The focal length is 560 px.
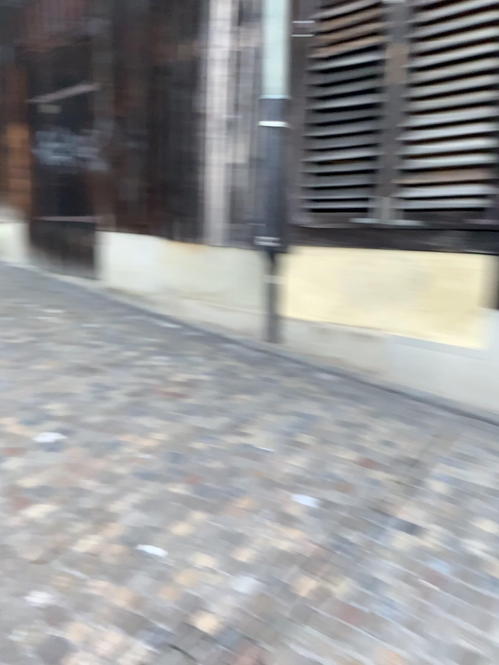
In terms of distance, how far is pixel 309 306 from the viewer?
14.8ft

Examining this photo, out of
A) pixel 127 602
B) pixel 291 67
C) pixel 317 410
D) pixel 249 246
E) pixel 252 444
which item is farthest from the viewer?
pixel 249 246

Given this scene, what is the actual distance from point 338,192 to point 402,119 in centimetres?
67

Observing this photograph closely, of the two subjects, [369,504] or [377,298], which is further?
[377,298]

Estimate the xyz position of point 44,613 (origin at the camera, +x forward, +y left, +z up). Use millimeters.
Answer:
(1739, 635, -895)

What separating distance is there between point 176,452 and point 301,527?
31.9 inches

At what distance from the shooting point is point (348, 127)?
13.3ft

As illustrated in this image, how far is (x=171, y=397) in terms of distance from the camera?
3.51 meters

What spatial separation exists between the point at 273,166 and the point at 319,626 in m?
3.60

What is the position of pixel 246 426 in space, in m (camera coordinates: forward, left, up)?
(3.19, 0.01, -0.58)

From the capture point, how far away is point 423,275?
382cm

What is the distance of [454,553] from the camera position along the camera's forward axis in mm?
2178

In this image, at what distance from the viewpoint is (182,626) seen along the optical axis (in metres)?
1.73

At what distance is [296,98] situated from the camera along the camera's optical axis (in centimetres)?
431

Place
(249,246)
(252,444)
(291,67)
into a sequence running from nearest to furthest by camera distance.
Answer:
(252,444), (291,67), (249,246)

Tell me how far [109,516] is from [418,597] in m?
1.20

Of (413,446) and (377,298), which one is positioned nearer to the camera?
(413,446)

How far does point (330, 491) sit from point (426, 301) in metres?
1.78

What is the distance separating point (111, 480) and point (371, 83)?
318 centimetres

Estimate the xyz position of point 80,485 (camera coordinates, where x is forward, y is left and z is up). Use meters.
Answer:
(2.43, 0.73, -0.70)

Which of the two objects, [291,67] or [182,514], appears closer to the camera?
[182,514]

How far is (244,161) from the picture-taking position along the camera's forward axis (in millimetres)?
4734

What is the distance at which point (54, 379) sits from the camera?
11.9 feet
